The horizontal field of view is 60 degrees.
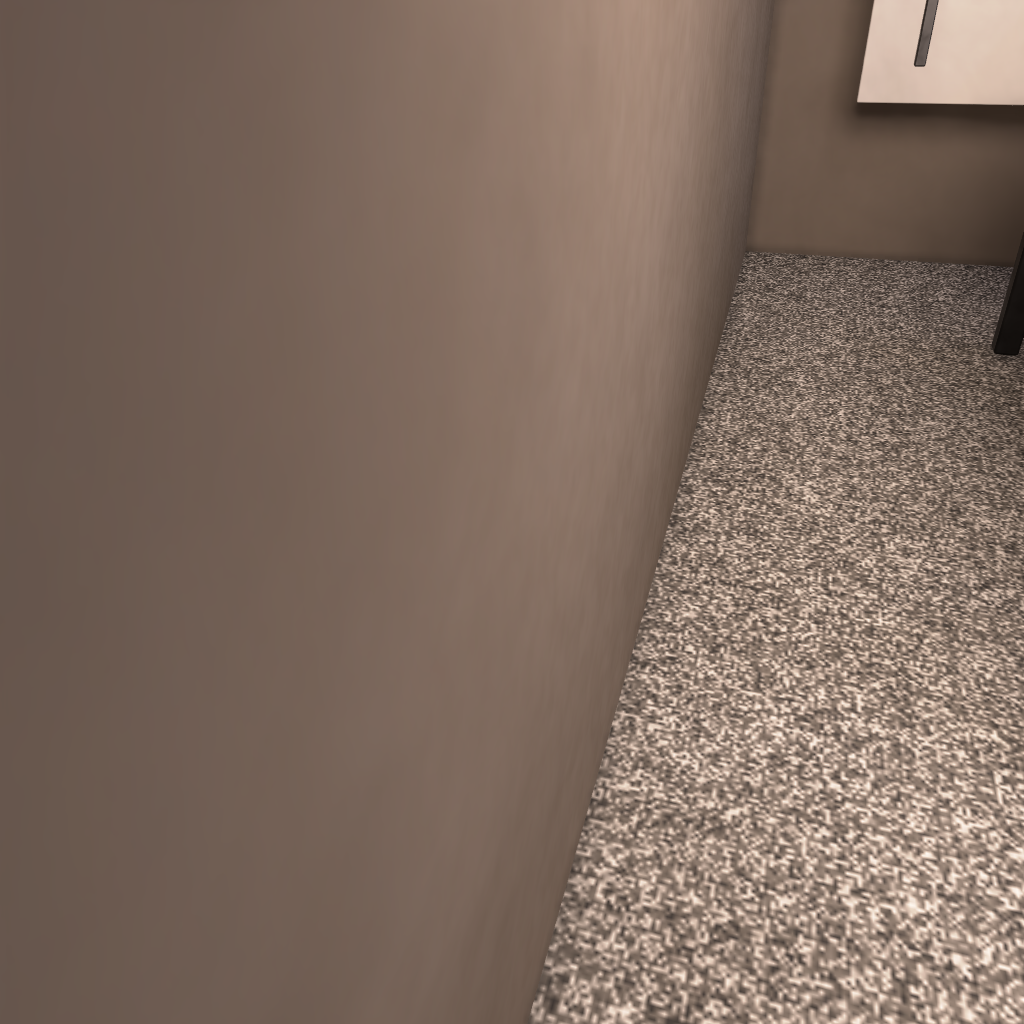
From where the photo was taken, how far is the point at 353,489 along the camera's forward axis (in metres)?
0.409

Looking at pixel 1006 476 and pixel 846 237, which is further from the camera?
pixel 846 237

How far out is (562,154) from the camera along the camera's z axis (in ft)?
2.232

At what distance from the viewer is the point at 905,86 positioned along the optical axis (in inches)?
118.02

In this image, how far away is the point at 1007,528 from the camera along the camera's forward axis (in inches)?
76.35

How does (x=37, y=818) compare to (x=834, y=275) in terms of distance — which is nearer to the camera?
(x=37, y=818)

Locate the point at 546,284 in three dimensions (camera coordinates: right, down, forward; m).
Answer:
(0.027, -0.177, 0.688)

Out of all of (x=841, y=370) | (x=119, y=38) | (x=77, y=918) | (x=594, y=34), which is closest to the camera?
(x=119, y=38)

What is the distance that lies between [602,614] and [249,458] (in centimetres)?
93.2

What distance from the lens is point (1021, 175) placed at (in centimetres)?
322.8

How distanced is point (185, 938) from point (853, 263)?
12.013 ft

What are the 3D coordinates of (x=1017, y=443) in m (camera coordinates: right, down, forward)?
(1.285, -0.174, 2.252)

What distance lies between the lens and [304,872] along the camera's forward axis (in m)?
0.415

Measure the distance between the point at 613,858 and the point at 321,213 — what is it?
1.135m

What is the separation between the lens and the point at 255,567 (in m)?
0.336

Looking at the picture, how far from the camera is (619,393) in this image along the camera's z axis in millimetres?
1094

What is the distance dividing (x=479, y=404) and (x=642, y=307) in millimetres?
668

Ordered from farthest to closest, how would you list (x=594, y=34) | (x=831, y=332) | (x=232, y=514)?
1. (x=831, y=332)
2. (x=594, y=34)
3. (x=232, y=514)

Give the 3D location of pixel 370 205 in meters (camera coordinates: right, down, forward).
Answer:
(-0.062, -0.134, 0.386)

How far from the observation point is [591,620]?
1.129 metres

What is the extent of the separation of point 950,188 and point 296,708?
143.54 inches

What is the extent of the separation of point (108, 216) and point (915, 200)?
145.97 inches

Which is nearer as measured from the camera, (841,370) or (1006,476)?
(1006,476)
